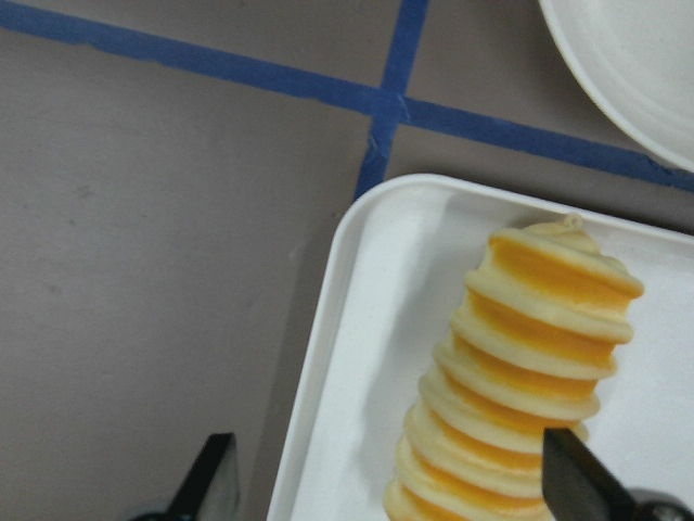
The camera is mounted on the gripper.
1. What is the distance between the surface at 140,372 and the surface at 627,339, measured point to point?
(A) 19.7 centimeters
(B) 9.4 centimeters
(A)
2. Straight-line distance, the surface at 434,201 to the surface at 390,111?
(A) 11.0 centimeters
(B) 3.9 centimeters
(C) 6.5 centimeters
(B)
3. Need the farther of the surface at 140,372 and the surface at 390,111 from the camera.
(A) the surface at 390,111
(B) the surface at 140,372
(B)
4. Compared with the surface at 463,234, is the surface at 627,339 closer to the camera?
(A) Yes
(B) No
(A)
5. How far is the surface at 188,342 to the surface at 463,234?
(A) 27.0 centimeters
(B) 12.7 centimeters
(B)
